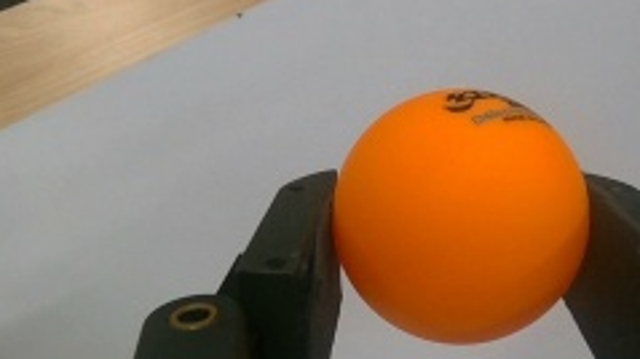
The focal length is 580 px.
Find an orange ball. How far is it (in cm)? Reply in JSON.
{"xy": [461, 218], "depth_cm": 8.3}
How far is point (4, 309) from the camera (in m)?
0.24
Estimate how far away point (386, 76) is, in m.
0.33
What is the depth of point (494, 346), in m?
0.26
